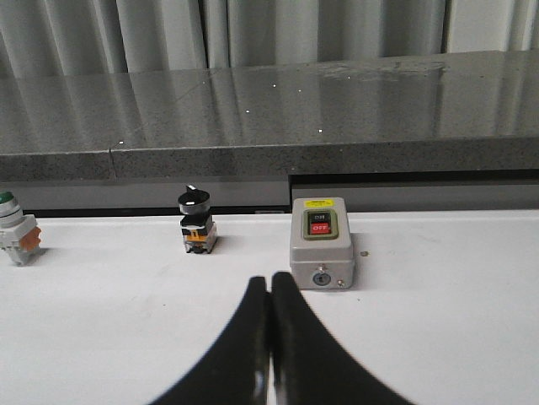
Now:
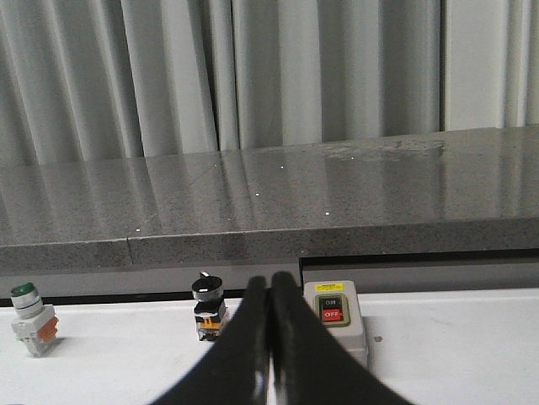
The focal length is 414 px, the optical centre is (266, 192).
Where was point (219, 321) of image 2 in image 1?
[206, 233]
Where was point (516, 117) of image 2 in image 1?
[521, 42]
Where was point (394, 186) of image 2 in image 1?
[391, 106]
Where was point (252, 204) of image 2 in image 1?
[241, 120]
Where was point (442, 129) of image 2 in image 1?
[444, 51]
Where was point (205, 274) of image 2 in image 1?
[192, 187]
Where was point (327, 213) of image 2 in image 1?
[320, 131]
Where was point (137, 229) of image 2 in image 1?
[120, 142]
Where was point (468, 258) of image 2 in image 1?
[461, 178]
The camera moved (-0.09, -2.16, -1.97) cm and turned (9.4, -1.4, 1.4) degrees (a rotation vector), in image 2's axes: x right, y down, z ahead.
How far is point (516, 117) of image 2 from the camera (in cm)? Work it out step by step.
Same point in image 1: (521, 42)
Lens distortion: small
Corrected for the turn = (521, 42) rotated by (-9.4, 1.4, -1.4) degrees = (520, 108)
Shift in y = 108 - 117 = -9 px, too small to triangulate
Depth ≈ 104.2 cm
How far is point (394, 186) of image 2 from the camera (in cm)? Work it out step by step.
Same point in image 1: (391, 106)
Lens distortion: small
Corrected for the turn = (391, 106) rotated by (-9.4, 1.4, -1.4) degrees = (398, 172)
Shift in y = 172 - 186 = -14 px
Pixels from centre = 172 - 192 = -20 px
Depth = (focal length · move down - pixels from centre · move ahead) / shift = (414 · (-2.16) - (-20) · (-1.97)) / (-14) = (-894.24 - 39.4) / (-14) = -933.64 / (-14) = 66.7 cm
